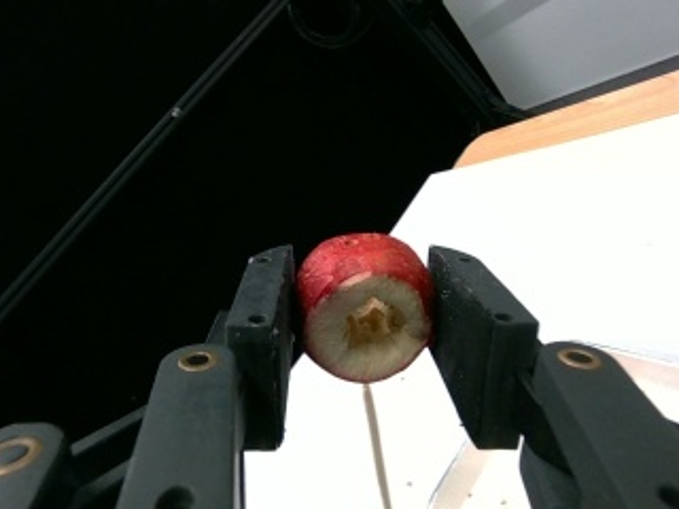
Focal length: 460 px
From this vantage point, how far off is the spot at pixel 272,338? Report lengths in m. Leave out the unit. 0.076
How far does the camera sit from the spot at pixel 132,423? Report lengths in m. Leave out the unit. 0.066
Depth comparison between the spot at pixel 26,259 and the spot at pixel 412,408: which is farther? spot at pixel 26,259
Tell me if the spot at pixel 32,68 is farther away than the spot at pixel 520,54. Nope.
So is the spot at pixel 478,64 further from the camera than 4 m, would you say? Nope.
